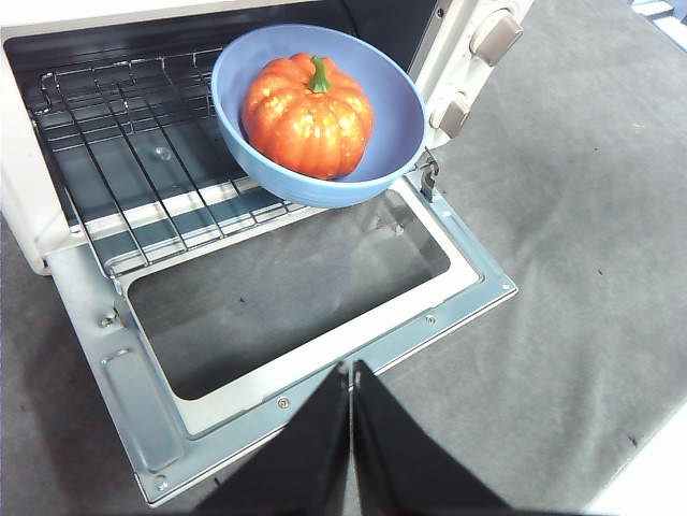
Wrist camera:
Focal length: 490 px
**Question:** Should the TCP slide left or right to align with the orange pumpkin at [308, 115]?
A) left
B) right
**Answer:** A) left

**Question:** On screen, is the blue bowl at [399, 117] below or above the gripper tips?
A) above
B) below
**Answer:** A) above

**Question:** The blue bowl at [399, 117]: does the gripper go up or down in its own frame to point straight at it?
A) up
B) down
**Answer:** A) up

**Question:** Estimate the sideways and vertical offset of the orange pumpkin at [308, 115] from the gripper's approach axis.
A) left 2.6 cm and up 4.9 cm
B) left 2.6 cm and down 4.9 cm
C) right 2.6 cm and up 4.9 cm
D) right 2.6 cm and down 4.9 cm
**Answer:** A) left 2.6 cm and up 4.9 cm

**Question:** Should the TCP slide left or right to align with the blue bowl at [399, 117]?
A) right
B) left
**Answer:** A) right

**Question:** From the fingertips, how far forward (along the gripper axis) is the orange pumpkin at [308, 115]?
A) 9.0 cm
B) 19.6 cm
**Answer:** B) 19.6 cm

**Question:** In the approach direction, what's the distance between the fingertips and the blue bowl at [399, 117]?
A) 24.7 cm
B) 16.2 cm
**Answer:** A) 24.7 cm

